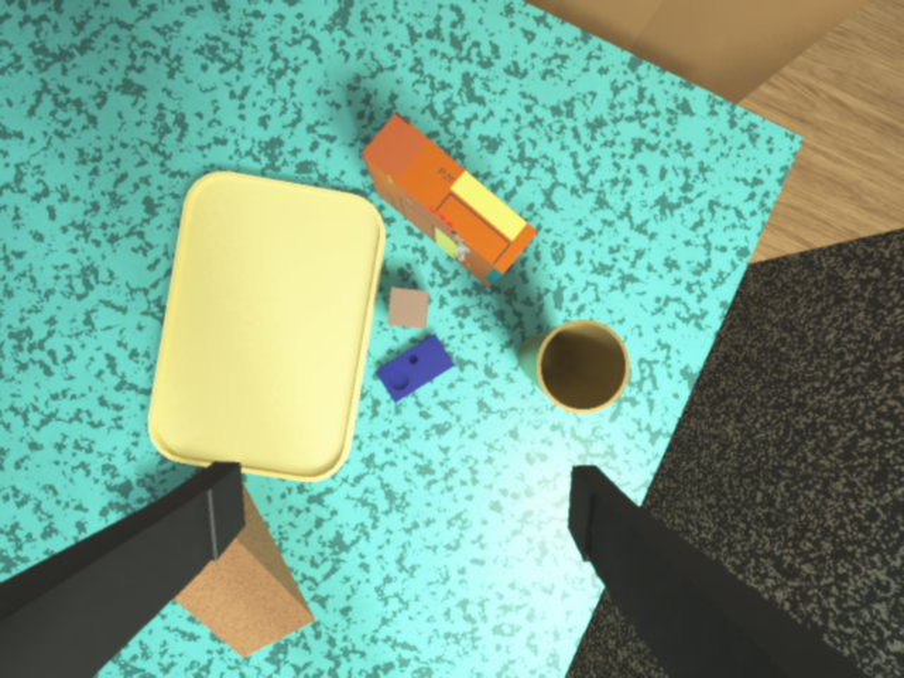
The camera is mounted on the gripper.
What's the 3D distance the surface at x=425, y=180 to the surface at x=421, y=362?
16.9 cm.
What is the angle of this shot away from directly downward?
2°.
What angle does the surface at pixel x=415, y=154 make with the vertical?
90°.
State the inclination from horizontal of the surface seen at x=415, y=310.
0°.
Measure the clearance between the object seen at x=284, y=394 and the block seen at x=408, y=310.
1.9 cm.
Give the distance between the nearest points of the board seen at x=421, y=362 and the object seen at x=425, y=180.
7.1 cm.
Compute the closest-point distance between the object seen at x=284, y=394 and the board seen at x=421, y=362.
1.2 cm.
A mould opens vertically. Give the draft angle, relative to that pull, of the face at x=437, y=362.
90°.
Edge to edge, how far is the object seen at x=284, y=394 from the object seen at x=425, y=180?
1.2 cm.
